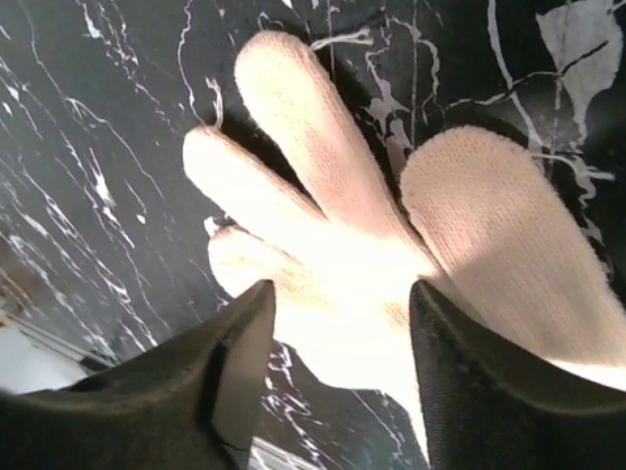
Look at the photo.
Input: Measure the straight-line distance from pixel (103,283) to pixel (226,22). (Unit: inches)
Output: 10 inches
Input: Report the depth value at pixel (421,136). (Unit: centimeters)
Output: 12 centimeters
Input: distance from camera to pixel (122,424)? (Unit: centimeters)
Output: 5 centimeters
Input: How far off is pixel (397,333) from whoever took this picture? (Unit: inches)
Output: 6 inches
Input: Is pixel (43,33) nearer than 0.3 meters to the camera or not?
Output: yes
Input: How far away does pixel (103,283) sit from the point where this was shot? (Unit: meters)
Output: 0.36 meters
